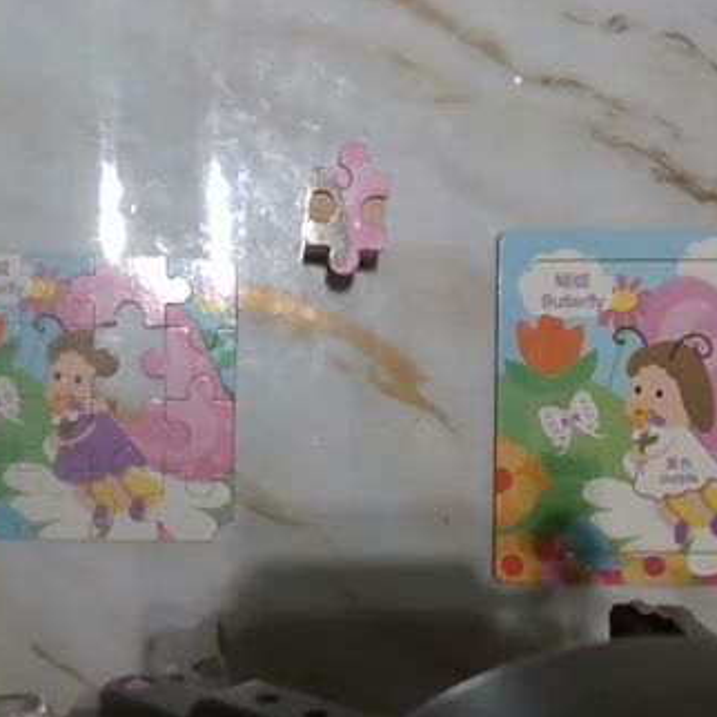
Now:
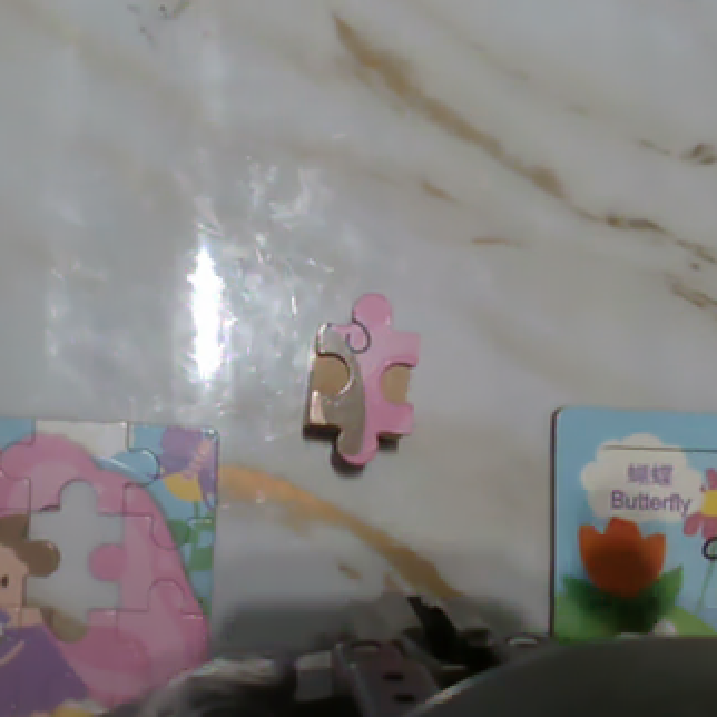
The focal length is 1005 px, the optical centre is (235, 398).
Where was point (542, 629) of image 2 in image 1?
[488, 402]
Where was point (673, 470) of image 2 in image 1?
[590, 277]
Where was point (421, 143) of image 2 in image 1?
[392, 22]
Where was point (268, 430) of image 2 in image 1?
[276, 258]
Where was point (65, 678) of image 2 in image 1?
[128, 450]
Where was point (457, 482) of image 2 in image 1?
[424, 292]
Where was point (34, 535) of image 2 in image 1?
[98, 344]
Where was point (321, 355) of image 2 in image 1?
[315, 193]
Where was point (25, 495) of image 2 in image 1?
[90, 314]
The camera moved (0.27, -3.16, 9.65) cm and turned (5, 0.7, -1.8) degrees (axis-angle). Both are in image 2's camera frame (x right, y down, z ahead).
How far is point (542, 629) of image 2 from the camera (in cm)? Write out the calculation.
Match in image 1: (488, 402)
Lens distortion: small
Corrected for the turn = (488, 402) rotated by (-5, -0.7, 1.8) degrees = (474, 498)
Shift in y = 498 − 629 = -131 px
Pixels from centre = 498 − 398 = 100 px
Depth = (focal length × move down − pixels from centre × move ahead) / shift = (1005 × (-3.16) − 100 × 9.65) / (-131) = (-3175.8 − 965) / (-131) = -4140.8 / (-131) = 31.6 cm
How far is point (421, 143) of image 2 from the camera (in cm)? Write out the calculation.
Match in image 1: (392, 22)
Lens distortion: small
Corrected for the turn = (392, 22) rotated by (-5, -0.7, 1.8) degrees = (385, 124)
Shift in x = 385 − 421 = -36 px
Pixels from centre = 385 − 235 = 150 px
Depth = (focal length × move right − pixels from centre × move ahead) / shift = (1005 × 0.27 − 150 × 9.65) / (-36) = (271.35 − 1447.5) / (-36) = -1176.15 / (-36) = 32.7 cm
